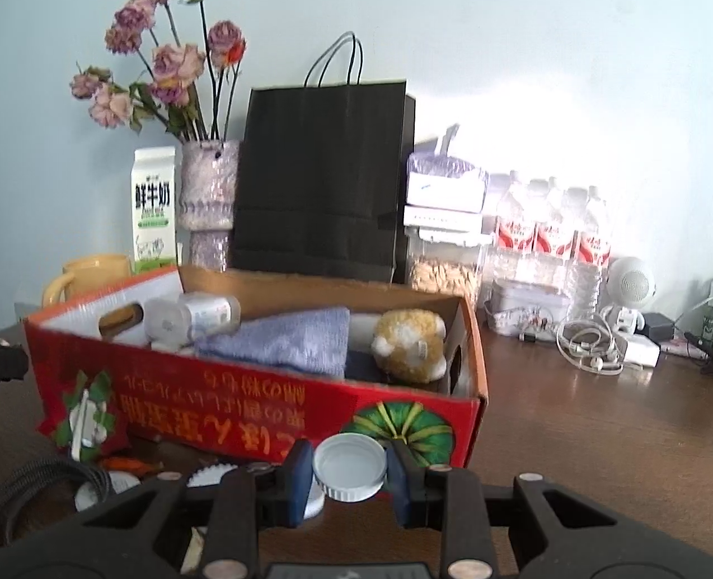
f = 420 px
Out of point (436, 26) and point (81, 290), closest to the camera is point (81, 290).
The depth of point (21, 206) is 0.948 metres.
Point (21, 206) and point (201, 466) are 1.236 metres apart.
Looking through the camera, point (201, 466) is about 0.220 metres away.
